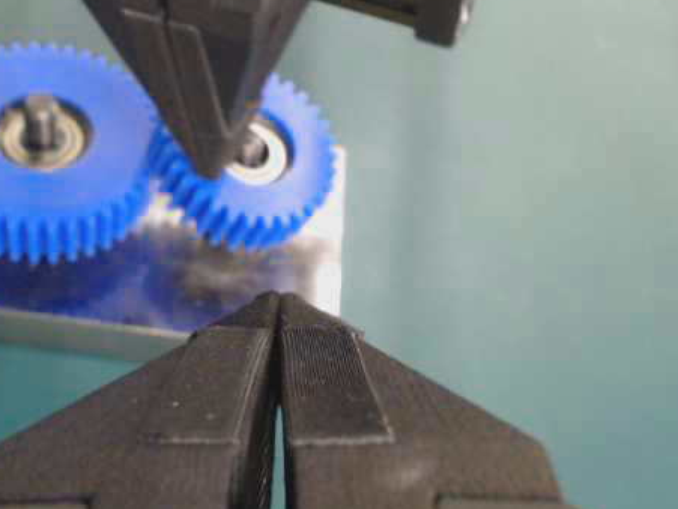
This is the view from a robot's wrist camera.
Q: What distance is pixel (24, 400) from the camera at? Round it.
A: 13 inches.
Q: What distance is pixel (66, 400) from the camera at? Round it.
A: 13 inches.
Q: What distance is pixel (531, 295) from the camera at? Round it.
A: 16 inches.
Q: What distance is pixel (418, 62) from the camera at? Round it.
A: 18 inches.
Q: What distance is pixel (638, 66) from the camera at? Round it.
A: 20 inches.
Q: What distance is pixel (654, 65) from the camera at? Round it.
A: 20 inches.
